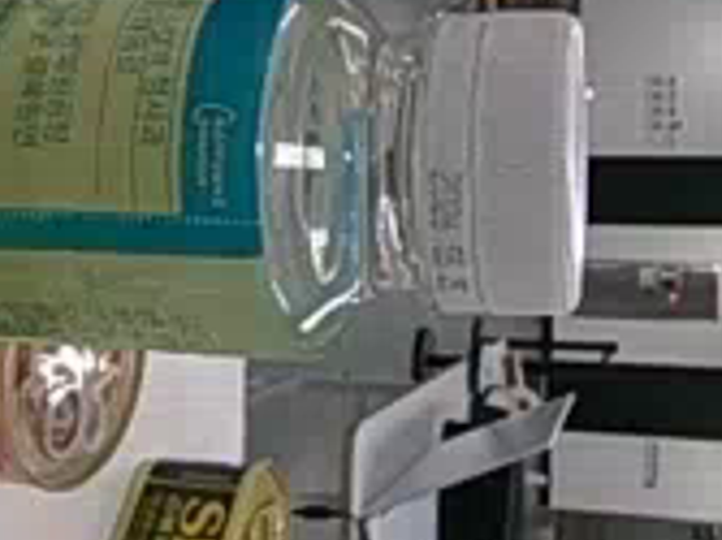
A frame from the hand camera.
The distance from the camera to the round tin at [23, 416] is 10.2 in.
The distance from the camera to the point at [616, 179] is 359.2 in.
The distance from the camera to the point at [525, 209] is 4.5 in.
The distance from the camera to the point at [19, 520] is 12.3 in.
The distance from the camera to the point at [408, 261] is 4.8 in.
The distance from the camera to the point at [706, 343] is 352.2 in.
